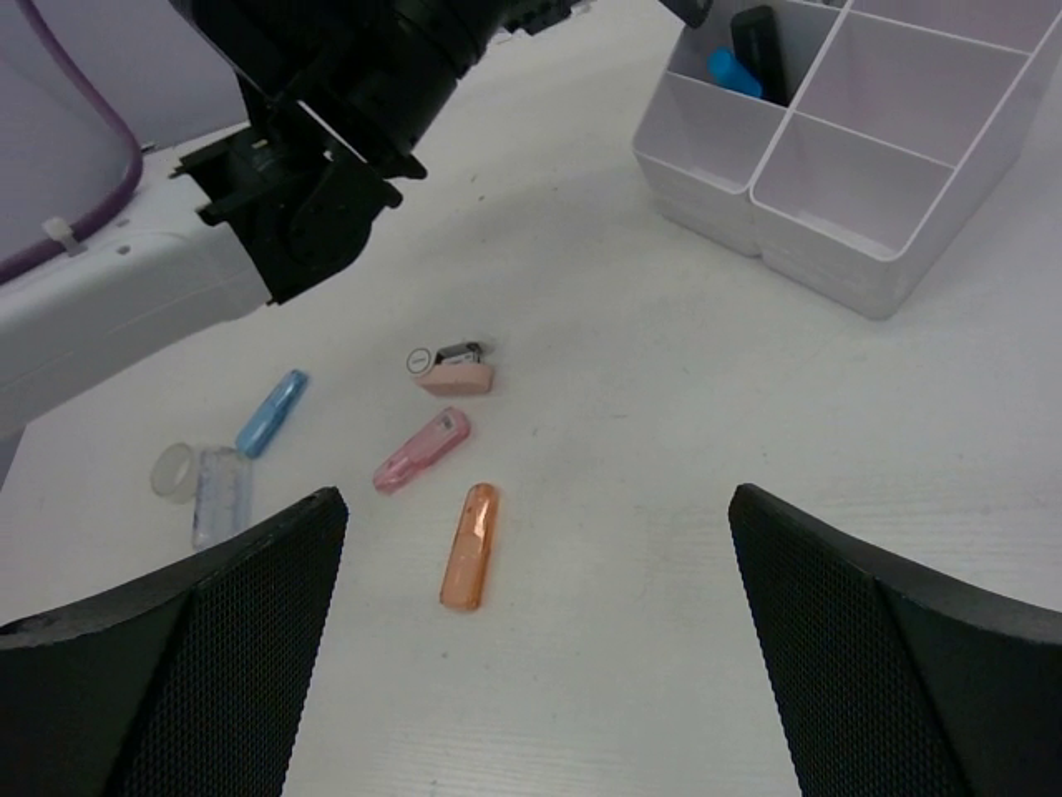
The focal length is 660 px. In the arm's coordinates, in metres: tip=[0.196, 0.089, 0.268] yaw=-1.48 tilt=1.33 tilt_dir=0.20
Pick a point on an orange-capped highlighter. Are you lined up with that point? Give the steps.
Orange-capped highlighter: pixel (467, 572)
Going straight down, the gripper lands at: (731, 615)
Error right in the picture ~ -0.164 m
Error up in the picture ~ 0.034 m
Picture right, in the arm's axes = (cos(yaw), sin(yaw)) = (cos(-1.48), sin(-1.48)) = (0.091, -0.996)
Picture up, in the arm's axes = (-sin(yaw), cos(yaw)) = (0.996, 0.091)
Move = error right * picture right + error up * picture up = -0.164 * (0.091, -0.996) + 0.034 * (0.996, 0.091) = (0.019, 0.166) m
Target = tip + move = (0.196, 0.089) + (0.019, 0.166) = (0.215, 0.255) m
Distance to move = sqrt(0.019**2 + 0.166**2) = 0.167 m
Lined up (within 0.02 m)? 0.167 >= 0.02, so no
